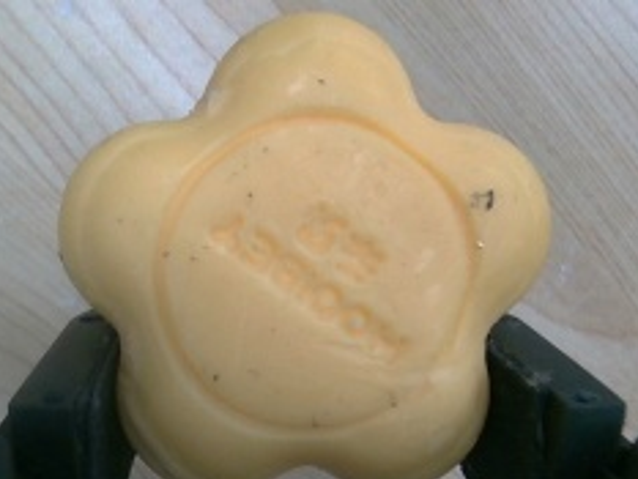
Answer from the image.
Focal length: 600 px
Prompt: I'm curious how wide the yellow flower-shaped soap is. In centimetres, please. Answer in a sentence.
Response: The width across the yellow flower-shaped soap works out to 5.9 cm.

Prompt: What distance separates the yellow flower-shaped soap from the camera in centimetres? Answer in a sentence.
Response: The range from the camera to the yellow flower-shaped soap is 6.6 cm.

